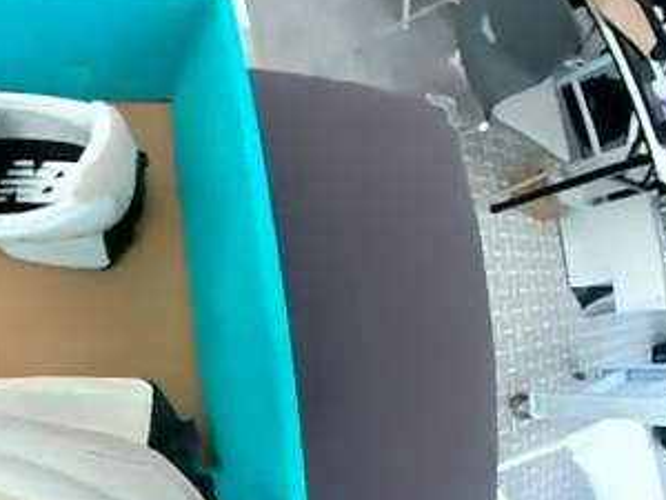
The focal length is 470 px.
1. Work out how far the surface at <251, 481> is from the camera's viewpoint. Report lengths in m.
0.239 m
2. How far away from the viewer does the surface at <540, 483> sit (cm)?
164.9 cm
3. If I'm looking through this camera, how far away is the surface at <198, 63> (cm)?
27.5 cm
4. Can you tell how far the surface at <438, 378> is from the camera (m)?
0.434 m
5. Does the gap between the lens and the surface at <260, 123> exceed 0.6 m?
no
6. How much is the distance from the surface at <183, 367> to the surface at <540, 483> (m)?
1.871 m
